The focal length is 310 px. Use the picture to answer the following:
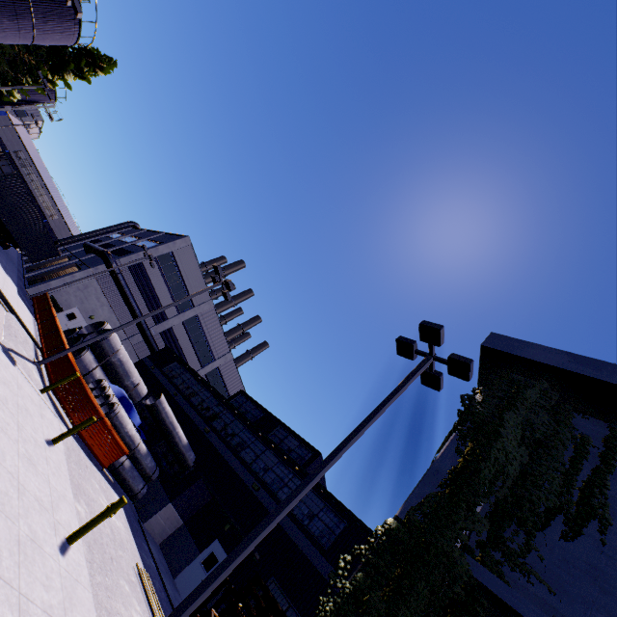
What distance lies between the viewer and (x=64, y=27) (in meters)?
23.6

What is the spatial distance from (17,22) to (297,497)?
35.2m

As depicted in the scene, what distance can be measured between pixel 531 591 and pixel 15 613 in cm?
742

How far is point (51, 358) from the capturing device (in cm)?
1463

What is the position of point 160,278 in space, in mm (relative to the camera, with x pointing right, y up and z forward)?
(-16234, 3331, 33844)

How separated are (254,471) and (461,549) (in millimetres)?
14650

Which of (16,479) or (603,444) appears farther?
(603,444)

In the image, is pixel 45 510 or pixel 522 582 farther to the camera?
pixel 45 510

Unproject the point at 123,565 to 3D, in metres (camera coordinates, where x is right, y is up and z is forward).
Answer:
(-5.92, -8.24, 9.90)

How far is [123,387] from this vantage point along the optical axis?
870 inches

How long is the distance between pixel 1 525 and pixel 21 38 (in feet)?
115

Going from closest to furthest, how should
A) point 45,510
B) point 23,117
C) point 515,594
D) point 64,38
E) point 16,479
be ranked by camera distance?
point 515,594
point 16,479
point 45,510
point 64,38
point 23,117

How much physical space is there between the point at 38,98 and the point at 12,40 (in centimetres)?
1880

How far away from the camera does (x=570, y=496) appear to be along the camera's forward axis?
230 inches

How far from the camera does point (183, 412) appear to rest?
23484 mm

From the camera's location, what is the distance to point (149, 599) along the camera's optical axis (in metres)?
9.94

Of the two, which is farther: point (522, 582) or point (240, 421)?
point (240, 421)

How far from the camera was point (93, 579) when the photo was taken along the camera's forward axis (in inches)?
284

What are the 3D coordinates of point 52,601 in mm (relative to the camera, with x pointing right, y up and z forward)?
(-4126, -4716, 4973)

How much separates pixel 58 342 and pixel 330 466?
17.7 m

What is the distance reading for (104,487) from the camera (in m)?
13.4

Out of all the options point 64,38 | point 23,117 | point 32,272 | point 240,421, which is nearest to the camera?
point 240,421

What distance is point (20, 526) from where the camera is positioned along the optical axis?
5.31 m
